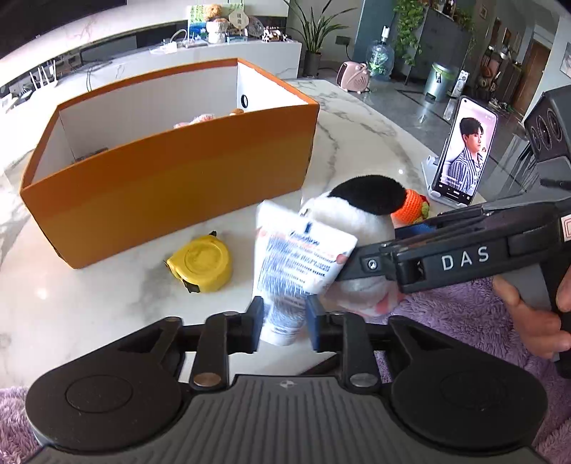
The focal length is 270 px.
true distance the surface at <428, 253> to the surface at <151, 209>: 23.0 cm.
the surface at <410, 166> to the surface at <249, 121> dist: 31.5 cm.
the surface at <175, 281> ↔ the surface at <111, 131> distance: 27.5 cm.
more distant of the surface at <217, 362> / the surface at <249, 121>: The surface at <249, 121>.
